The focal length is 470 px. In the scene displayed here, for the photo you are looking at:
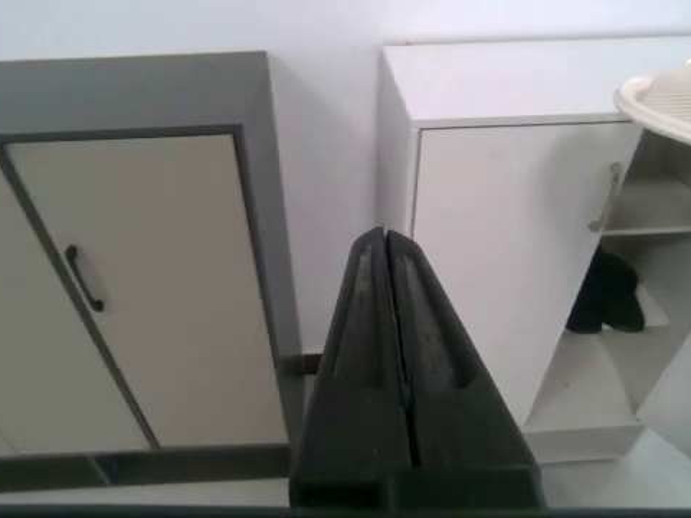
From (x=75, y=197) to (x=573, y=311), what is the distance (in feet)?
2.53

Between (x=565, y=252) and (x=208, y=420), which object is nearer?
(x=565, y=252)

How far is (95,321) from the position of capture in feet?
2.13

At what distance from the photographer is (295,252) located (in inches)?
36.74

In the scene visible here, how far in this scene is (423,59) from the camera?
0.64m

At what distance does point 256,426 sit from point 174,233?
428 mm

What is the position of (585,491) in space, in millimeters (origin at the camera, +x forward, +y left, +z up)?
(922, -484, -470)

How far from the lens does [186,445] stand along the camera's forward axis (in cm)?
85.8

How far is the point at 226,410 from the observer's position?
796 mm

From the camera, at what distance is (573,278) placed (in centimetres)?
63.9

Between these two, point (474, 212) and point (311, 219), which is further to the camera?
point (311, 219)

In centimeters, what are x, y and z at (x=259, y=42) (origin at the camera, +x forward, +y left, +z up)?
(69.2, 12.6, 32.0)

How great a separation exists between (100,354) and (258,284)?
28.0 cm

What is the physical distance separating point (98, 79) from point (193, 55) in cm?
14.5

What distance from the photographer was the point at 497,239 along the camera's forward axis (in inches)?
23.26

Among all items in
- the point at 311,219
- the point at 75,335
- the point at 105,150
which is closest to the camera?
the point at 105,150

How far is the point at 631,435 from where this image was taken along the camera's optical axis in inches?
35.99
